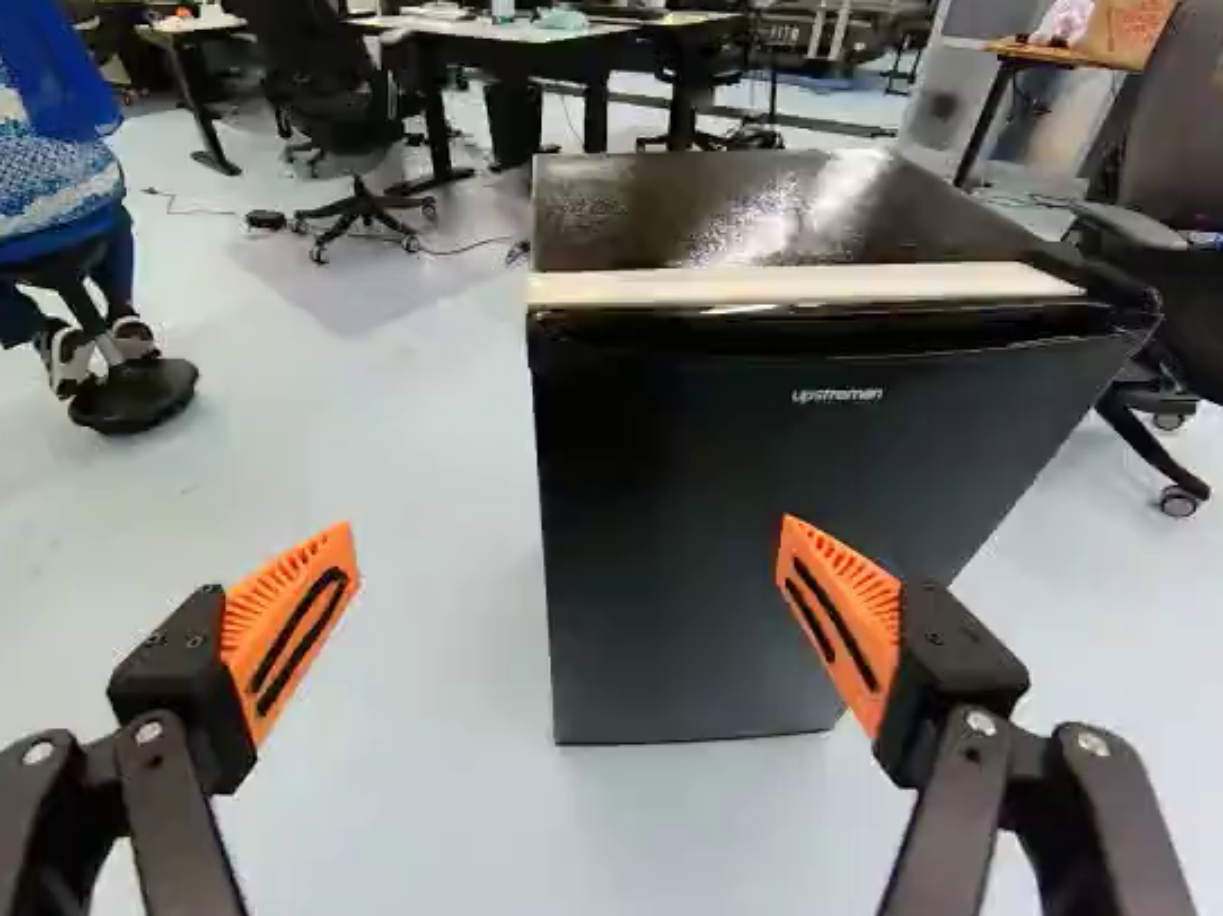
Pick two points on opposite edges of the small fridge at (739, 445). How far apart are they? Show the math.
True size ≈ 45.0 cm
Edges: (539, 451), (1067, 436)
Apparent size = √((1067 − 539)² + (451 − 436)²) = 528 px
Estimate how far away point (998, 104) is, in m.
2.50
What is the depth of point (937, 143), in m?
2.98
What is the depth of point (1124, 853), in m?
0.08
